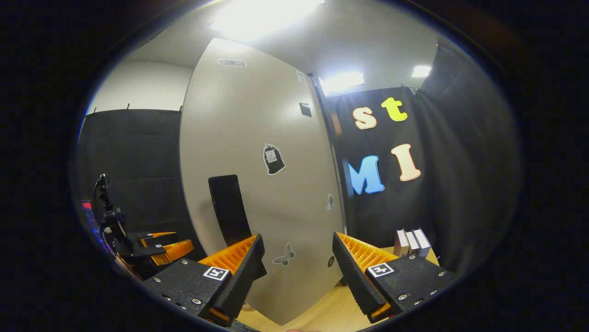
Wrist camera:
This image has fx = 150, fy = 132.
Give me the depth of the spot at pixel column 282, row 107. (Unit: centimetres) No need to be exact. Don't use digits.
Answer: twenty-six centimetres
Depth-wise, which is further back, the cabinet door at column 257, row 152 or the spot at pixel column 350, row 202?
Answer: the spot at pixel column 350, row 202
The spot at pixel column 261, row 82 and the spot at pixel column 228, row 83: which one is nearer to the camera?
Answer: the spot at pixel column 228, row 83
Distance between the cabinet door at column 257, row 152 and the spot at pixel column 261, row 82 please
(Unit: centimetres) No need to be exact. Don't use digits.
Answer: sixteen centimetres
